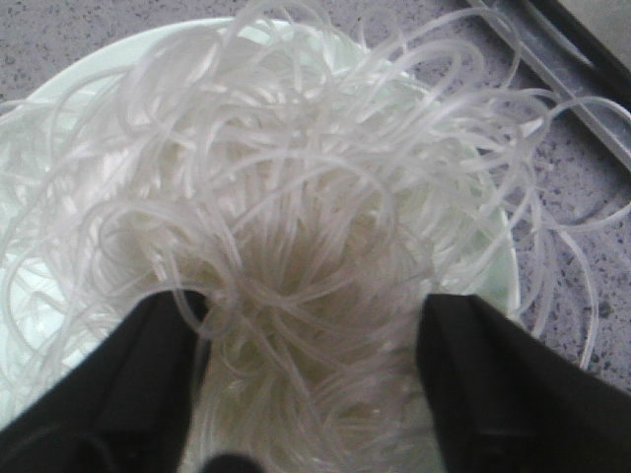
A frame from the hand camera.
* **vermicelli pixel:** 315,197
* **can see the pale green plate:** Yes.
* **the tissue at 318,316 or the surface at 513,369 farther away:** Tissue not found.
